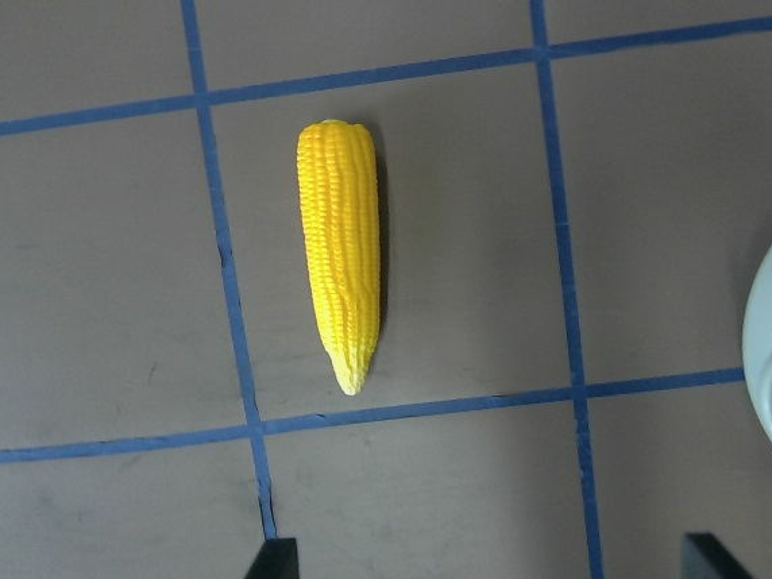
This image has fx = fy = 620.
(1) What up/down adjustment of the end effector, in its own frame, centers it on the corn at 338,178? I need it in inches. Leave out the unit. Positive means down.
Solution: -4.9
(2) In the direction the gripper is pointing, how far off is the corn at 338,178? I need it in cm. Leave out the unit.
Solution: 25.1
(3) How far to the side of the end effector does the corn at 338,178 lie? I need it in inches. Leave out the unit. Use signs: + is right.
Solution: -2.9
